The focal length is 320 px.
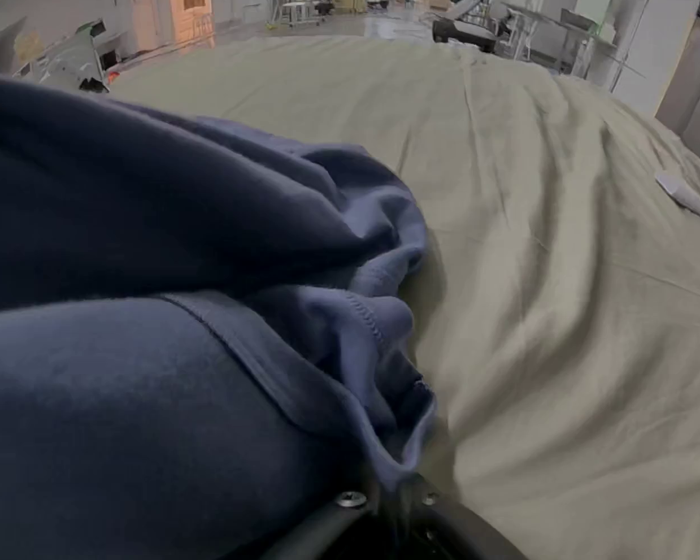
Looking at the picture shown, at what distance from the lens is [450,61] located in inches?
19.66

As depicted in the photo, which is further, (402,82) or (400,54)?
(400,54)

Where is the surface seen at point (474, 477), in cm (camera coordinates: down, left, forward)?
(7.6, -4.7, 10.1)

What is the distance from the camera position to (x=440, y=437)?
112 millimetres

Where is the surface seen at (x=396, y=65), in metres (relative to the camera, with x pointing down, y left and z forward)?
(-0.349, -0.060, 0.448)

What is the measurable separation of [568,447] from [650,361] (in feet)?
0.284

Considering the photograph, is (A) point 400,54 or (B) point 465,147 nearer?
(B) point 465,147

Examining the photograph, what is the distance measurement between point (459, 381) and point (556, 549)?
0.086 metres

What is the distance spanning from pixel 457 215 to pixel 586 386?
126 mm

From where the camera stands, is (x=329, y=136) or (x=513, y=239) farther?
(x=329, y=136)

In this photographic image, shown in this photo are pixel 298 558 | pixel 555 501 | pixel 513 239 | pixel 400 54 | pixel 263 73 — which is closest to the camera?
pixel 298 558

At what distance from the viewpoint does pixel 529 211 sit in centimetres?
19.9

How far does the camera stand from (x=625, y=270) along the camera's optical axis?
16.9cm

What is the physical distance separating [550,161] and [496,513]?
0.288 metres

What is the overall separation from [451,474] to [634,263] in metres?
0.206

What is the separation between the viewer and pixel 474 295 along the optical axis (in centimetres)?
15.5

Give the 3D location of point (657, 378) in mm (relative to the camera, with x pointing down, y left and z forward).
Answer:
(48, -174, 118)

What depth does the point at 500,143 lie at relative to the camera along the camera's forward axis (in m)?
0.265

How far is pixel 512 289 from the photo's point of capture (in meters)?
0.157

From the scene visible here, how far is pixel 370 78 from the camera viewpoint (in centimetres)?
38.5

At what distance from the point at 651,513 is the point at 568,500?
0.056 metres

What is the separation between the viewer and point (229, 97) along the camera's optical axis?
35.9 cm

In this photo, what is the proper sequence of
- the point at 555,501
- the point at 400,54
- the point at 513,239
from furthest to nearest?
1. the point at 400,54
2. the point at 513,239
3. the point at 555,501
